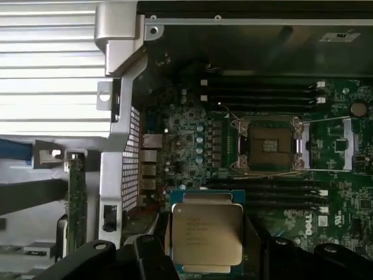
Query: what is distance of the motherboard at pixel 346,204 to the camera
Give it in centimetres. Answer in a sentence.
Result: The motherboard at pixel 346,204 has a depth from the camera of 33.3 centimetres.
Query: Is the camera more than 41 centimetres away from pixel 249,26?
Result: No.
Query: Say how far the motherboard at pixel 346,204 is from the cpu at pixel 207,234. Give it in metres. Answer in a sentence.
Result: The straight-line distance between the motherboard at pixel 346,204 and the cpu at pixel 207,234 is 0.281 metres.
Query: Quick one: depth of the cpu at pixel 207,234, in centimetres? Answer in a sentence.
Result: Looking through the camera, the cpu at pixel 207,234 is about 13.4 centimetres away.
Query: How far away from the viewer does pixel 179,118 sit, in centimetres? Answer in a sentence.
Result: The depth of pixel 179,118 is 35.1 centimetres.
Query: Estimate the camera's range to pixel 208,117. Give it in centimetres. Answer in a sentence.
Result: Along the camera's viewing axis, pixel 208,117 is 34.9 centimetres out.
